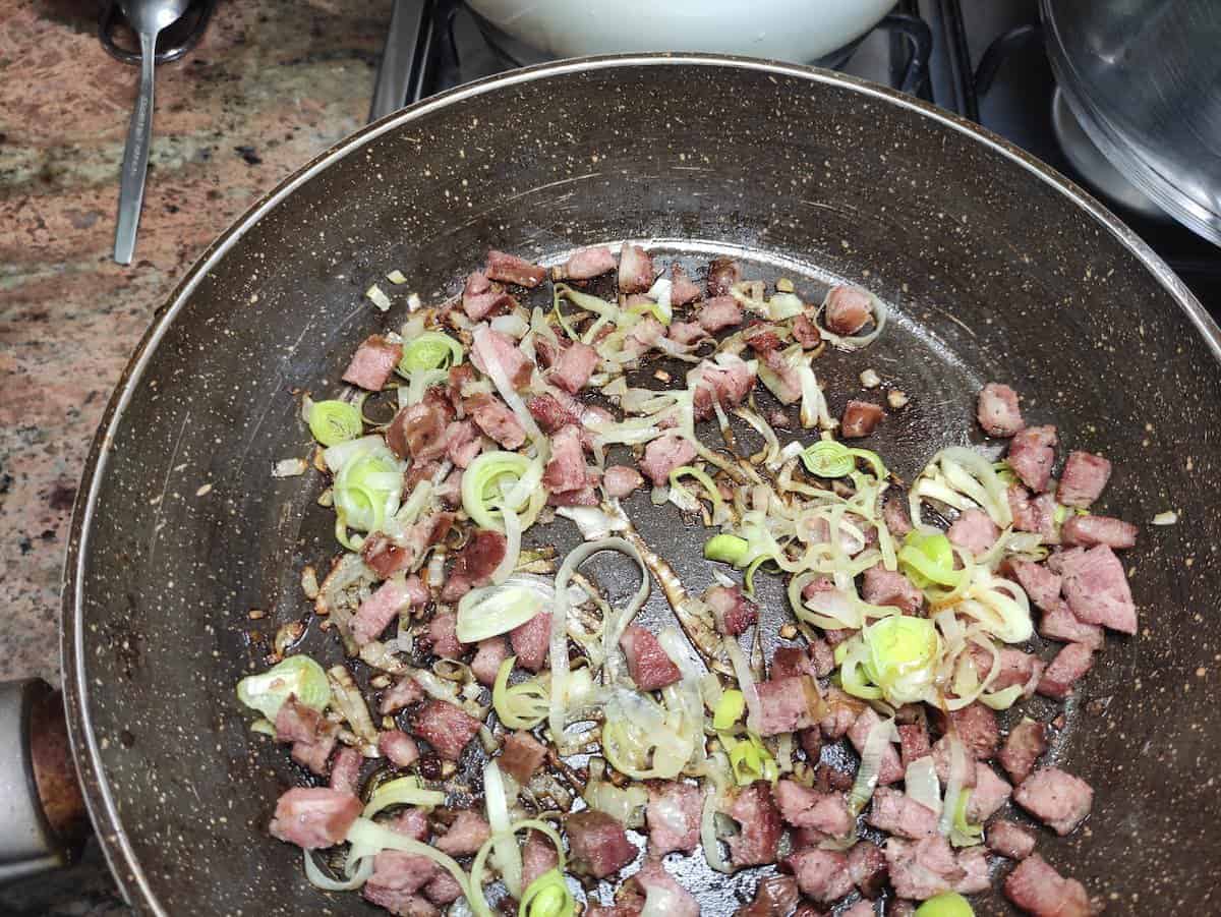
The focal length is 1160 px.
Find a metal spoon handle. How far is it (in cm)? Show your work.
Position in the image: (136, 157)
Endpoints: (122, 262), (152, 35)
Size in the image = sqrt((152 - 122)^2 + (262 - 35)^2) = 229 px
Real size ≈ 8.5 cm
Distance = focal length * real size / size in the image = 1160 * 8.5 / 229 = 43.1 cm
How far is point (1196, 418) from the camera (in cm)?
36.9
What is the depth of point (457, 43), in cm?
44.5
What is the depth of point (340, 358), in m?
0.397
